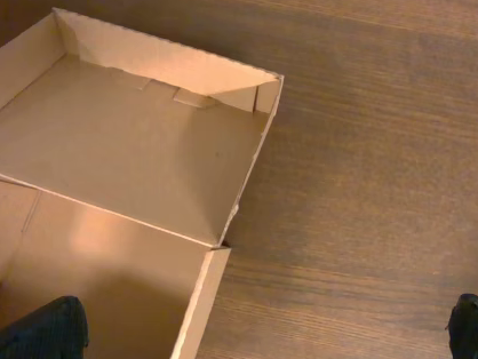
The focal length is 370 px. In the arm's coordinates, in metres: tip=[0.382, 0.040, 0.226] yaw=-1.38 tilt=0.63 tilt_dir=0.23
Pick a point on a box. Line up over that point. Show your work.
Box: pixel (98, 129)
Where the gripper would land: (278, 266)
Error right in the picture: about -0.138 m
Error up in the picture: about 0.104 m
Picture right, in the arm's axes = (cos(yaw), sin(yaw)) = (cos(-1.38), sin(-1.38)) = (0.190, -0.982)
Picture up, in the arm's axes = (-sin(yaw), cos(yaw)) = (0.982, 0.190)
Move = error right * picture right + error up * picture up = -0.138 * (0.190, -0.982) + 0.104 * (0.982, 0.190) = (0.076, 0.155) m
Goal = tip + move = (0.382, 0.040) + (0.076, 0.155) = (0.458, 0.195) m
Length of the move = sqrt(0.076^2 + 0.155^2) = 0.173 m
Lined up before moving (within 0.02 m)? 0.173 >= 0.02, so no
